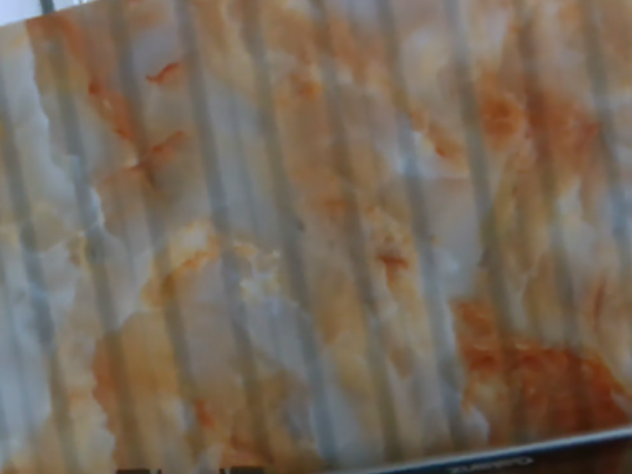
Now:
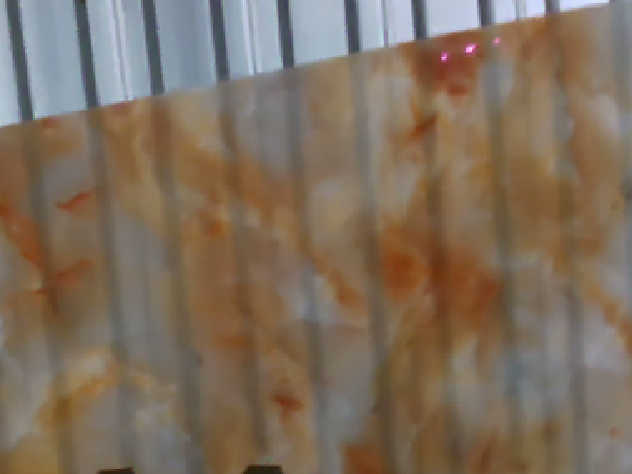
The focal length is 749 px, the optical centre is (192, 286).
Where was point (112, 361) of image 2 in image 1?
[213, 233]
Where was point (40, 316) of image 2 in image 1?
[139, 192]
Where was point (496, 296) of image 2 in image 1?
[597, 136]
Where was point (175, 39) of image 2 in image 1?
out of view
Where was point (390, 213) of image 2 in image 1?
[483, 60]
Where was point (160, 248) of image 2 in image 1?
[254, 114]
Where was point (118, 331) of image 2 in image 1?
[218, 201]
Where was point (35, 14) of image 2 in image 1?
out of view
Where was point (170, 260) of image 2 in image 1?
[265, 125]
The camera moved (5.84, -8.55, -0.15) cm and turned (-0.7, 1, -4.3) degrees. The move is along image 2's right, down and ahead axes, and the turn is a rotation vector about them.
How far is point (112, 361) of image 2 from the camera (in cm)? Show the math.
Match in image 1: (213, 233)
Lens distortion: small
Corrected for the turn = (213, 233) rotated by (0.7, -1, 4.3) degrees = (204, 225)
Disparity in y = 225 - 361 = -136 px
Pixels from centre = 225 - 286 = -61 px
Depth = (focal length * move down - pixels from centre * move ahead) / disparity = (749 * (-8.55) - (-61) * (-0.15)) / (-136) = (-6403.95 - 9.15) / (-136) = -6413.1 / (-136) = 47.2 cm
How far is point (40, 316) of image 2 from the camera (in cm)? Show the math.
Match in image 1: (139, 192)
Lens distortion: small
Corrected for the turn = (139, 192) rotated by (0.7, -1, 4.3) degrees = (133, 178)
Disparity in y = 178 - 316 = -138 px
Pixels from centre = 178 - 286 = -108 px
Depth = (focal length * move down - pixels from centre * move ahead) / disparity = (749 * (-8.55) - (-108) * (-0.15)) / (-138) = (-6403.95 - 16.2) / (-138) = -6420.15 / (-138) = 46.5 cm
